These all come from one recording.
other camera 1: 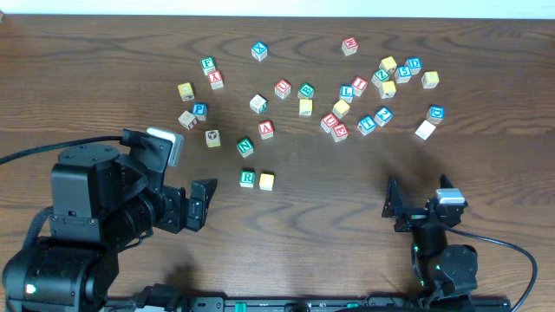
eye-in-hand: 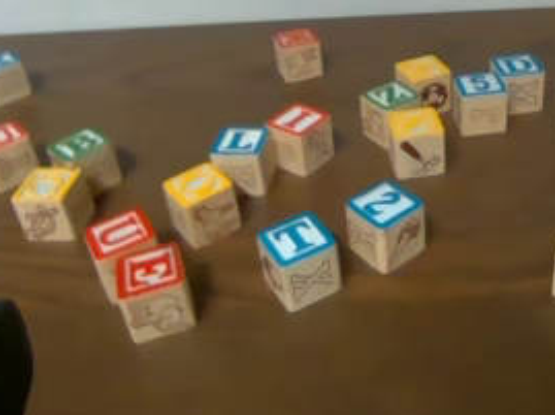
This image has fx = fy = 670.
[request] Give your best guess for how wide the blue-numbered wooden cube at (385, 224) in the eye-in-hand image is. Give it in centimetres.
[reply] 4.0
